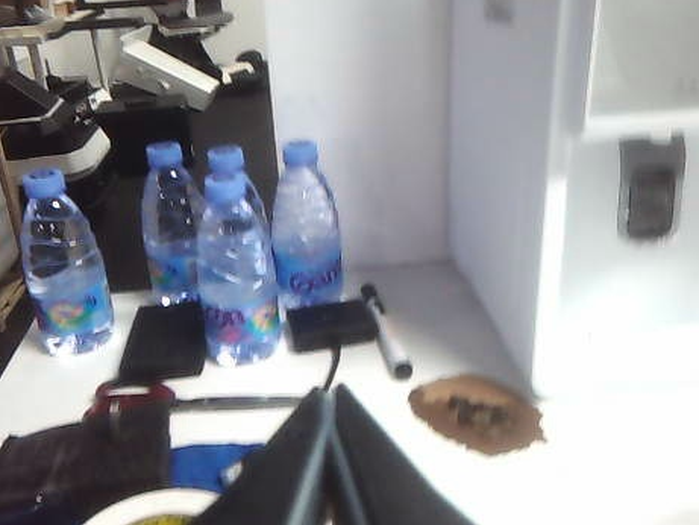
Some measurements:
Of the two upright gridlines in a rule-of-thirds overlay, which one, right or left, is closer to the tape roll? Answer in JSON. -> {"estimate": "left"}
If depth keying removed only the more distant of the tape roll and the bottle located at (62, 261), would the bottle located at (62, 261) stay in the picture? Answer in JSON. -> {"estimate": "no"}
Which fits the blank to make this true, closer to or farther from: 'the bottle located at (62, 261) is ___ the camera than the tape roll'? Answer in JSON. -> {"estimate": "farther from"}
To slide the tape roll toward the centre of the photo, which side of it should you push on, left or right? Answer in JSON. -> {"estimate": "left"}
